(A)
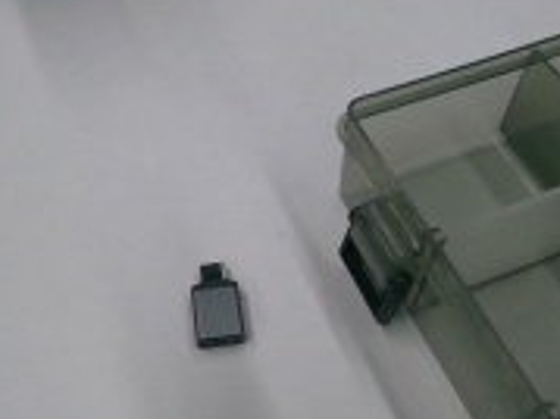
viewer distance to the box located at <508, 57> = 8.3 inches
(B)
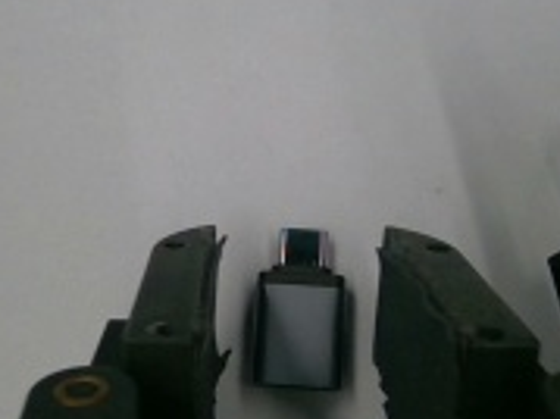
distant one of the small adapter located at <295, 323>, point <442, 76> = Point <442, 76>
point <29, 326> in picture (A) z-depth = 8.0 inches
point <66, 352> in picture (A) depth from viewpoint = 7.8 inches
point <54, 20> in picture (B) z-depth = 5.3 inches
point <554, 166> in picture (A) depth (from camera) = 8.7 inches
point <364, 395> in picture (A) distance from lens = 7.6 inches
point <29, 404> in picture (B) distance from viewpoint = 2.4 inches
